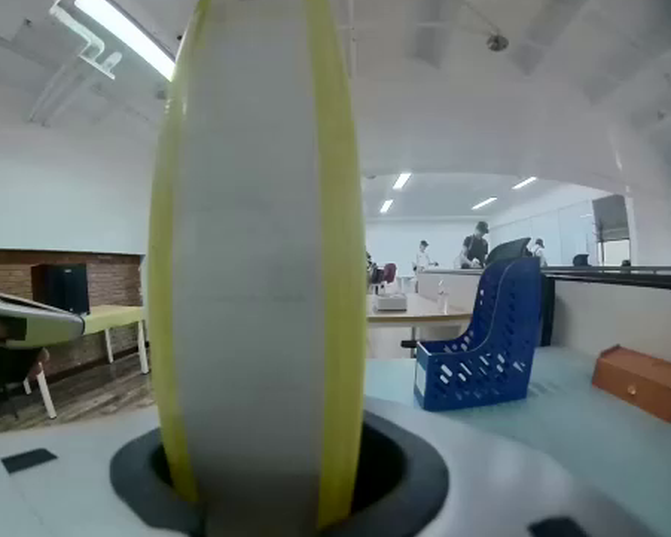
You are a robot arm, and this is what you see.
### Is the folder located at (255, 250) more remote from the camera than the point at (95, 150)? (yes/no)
No.

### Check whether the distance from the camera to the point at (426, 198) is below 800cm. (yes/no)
Yes.

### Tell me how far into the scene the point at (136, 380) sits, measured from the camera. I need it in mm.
1535mm.

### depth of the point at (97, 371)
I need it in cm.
145.8cm.

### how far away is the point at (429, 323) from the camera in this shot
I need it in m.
1.372m.

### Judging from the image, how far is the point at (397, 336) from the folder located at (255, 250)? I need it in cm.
334.6cm.

